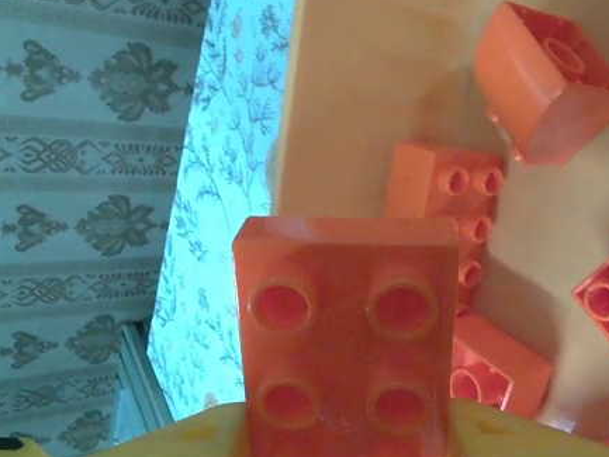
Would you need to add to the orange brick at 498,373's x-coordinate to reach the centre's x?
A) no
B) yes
A
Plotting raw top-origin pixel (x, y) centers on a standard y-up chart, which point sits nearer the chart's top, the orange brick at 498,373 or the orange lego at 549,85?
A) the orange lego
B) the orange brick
B
